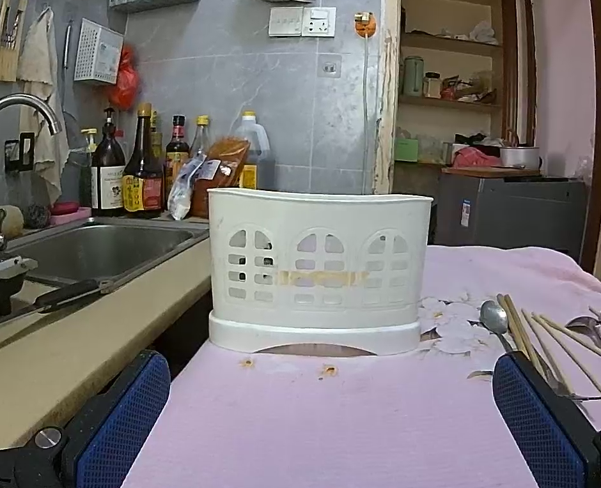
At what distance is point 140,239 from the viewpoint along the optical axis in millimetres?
795

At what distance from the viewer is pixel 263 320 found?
0.309 m

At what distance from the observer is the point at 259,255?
0.299 m

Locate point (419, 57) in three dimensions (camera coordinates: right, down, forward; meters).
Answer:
(0.693, -1.114, 2.066)

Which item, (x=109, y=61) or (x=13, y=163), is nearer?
(x=13, y=163)

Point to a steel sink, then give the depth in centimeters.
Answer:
[102, 253], 79.5 centimeters

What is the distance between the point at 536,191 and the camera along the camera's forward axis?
4.032ft

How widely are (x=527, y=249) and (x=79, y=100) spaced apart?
1.060 meters

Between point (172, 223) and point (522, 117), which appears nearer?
point (172, 223)

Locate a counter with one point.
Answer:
(25, 374)

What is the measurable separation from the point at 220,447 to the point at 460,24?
250.2cm

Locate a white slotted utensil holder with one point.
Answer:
(320, 266)

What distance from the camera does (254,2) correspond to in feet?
2.948

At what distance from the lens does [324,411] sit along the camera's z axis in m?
0.238

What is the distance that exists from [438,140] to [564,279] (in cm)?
181.3

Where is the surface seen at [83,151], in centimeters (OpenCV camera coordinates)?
(-54.2, -22.8, 85.0)

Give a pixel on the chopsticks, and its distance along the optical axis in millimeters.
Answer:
[575,355], 289 millimeters

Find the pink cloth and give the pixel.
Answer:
(326,483)

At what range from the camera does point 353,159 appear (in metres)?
0.959

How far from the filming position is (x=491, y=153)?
190.5 centimetres

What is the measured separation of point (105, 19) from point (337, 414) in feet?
3.672

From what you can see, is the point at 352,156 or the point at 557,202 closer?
the point at 352,156
